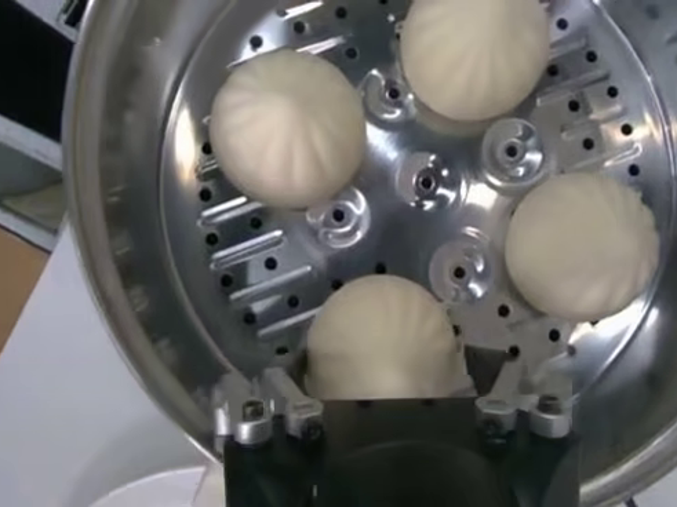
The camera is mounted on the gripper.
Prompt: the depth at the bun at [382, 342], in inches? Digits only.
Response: 8.9

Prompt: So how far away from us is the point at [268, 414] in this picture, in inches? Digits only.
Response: 5.8

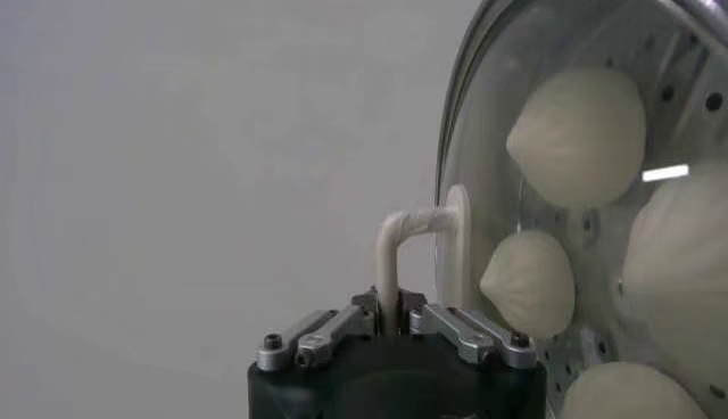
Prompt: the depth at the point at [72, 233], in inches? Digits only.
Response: 19.8

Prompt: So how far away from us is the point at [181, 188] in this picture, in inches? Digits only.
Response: 20.6

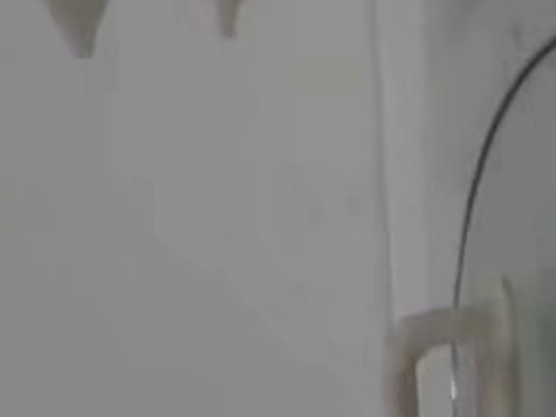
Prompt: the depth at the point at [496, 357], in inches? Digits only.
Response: 13.2

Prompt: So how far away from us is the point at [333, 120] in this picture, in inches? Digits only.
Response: 25.4

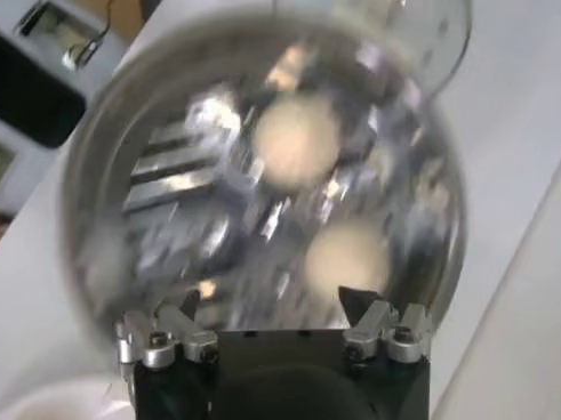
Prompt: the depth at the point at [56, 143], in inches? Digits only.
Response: 37.2

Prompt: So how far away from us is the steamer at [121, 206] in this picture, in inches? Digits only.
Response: 12.6

